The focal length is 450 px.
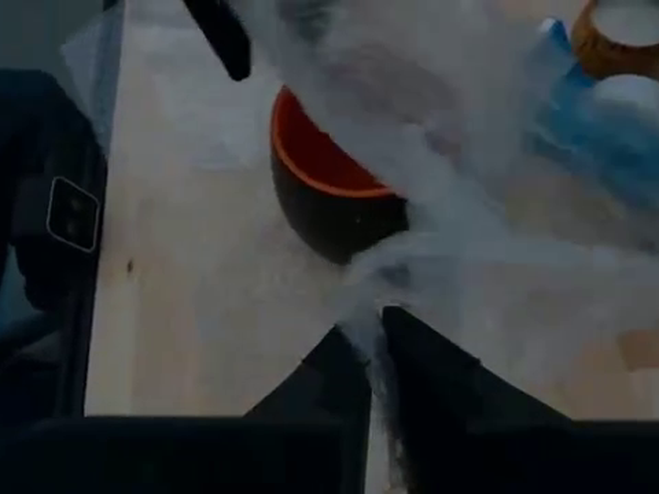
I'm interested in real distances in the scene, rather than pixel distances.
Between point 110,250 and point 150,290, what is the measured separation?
0.147ft

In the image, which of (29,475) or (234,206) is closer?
(29,475)

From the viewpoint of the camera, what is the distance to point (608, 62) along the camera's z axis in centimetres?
30.8

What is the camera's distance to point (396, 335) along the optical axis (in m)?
0.086

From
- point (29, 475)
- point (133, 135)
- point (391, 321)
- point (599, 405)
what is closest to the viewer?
point (29, 475)

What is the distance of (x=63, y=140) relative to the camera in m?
0.321

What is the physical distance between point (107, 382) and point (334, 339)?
0.250m

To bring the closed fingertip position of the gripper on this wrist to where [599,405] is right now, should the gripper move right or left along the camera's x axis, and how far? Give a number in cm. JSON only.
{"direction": "right", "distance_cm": 14.0}

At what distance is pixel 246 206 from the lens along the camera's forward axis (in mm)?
314

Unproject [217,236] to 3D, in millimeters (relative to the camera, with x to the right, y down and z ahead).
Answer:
(-77, -7, 308)

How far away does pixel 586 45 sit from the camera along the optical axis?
1.023ft

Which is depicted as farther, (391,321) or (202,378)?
(202,378)

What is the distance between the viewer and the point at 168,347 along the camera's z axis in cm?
28.3

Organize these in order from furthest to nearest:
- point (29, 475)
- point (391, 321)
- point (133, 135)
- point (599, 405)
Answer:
point (133, 135), point (599, 405), point (391, 321), point (29, 475)

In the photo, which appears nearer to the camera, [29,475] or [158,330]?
[29,475]

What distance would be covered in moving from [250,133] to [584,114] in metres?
0.226

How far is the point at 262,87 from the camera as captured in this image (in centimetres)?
35.2

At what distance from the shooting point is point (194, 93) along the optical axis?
0.357 meters

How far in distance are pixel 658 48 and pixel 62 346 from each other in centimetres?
44.4

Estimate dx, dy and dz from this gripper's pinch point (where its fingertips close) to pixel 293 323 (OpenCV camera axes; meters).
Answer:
(-0.034, 0.029, 0.172)

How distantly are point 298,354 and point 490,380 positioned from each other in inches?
8.52

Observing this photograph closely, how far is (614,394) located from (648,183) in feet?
0.420

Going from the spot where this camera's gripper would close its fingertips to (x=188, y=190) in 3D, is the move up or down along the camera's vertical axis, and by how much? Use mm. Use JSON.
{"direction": "up", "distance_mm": 60}

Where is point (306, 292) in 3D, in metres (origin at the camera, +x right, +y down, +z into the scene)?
(-0.015, 0.030, 0.288)

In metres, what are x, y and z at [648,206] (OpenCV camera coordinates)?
(0.196, -0.025, 0.271)

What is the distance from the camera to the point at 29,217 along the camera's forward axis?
0.894ft

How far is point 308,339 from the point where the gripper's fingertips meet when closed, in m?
0.174
